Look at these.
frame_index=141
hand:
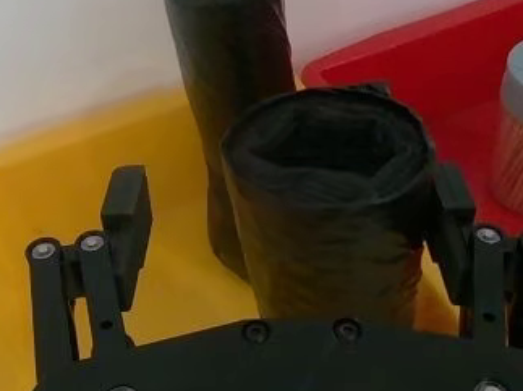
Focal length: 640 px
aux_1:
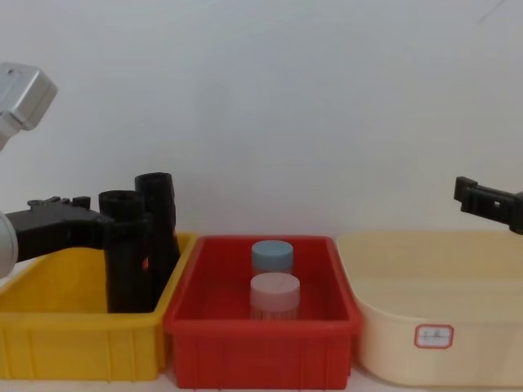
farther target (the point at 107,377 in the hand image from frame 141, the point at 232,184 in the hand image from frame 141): point at 232,184 in the hand image from frame 141
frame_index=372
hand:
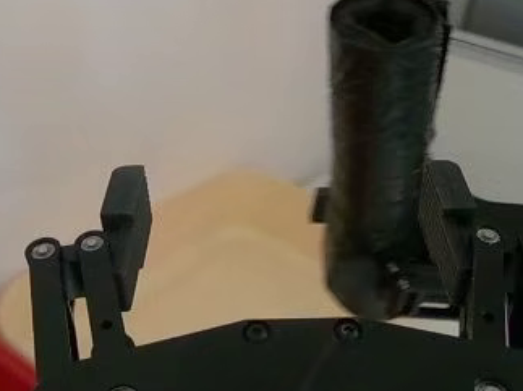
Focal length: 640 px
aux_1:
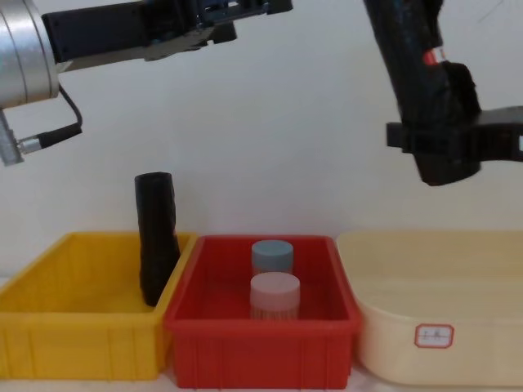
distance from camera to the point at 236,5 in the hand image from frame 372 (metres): 0.618
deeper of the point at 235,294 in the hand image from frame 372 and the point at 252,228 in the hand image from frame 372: point at 252,228 in the hand image from frame 372
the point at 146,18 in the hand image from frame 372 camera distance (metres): 0.518
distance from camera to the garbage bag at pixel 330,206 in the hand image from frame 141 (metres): 0.153
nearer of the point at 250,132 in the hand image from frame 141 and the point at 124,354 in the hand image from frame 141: point at 124,354 in the hand image from frame 141
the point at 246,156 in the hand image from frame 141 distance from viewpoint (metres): 0.164
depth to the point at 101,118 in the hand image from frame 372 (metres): 0.528
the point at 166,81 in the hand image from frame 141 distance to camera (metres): 0.353
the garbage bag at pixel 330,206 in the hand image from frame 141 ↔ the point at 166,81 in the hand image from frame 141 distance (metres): 0.221
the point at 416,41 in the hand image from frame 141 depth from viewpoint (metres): 0.364
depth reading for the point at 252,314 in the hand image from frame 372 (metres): 0.691
